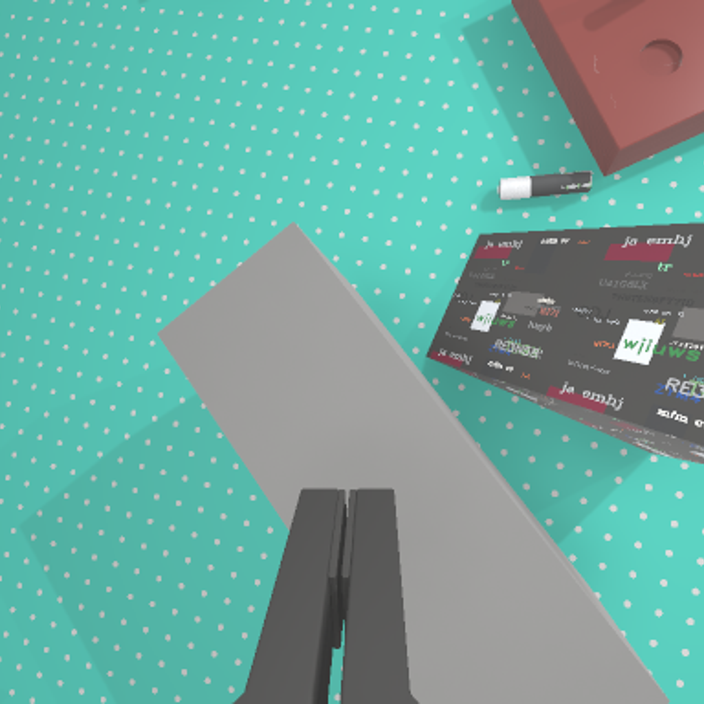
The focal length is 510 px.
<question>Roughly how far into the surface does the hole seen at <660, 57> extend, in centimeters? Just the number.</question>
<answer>0.3</answer>
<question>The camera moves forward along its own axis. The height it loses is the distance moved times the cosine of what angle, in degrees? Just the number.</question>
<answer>15</answer>
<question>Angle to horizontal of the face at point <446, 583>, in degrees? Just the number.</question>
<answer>0</answer>
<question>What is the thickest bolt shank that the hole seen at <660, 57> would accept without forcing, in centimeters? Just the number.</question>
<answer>1.9</answer>
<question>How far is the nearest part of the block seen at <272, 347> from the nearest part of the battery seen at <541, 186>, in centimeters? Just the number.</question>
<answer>8.8</answer>
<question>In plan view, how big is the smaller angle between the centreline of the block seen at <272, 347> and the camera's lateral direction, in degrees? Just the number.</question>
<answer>53</answer>
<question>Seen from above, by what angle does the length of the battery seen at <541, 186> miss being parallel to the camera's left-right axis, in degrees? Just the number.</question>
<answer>1</answer>
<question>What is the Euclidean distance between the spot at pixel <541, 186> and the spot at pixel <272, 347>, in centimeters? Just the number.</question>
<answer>16.4</answer>
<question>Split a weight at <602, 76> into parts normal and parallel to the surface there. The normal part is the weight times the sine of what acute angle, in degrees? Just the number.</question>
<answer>90</answer>
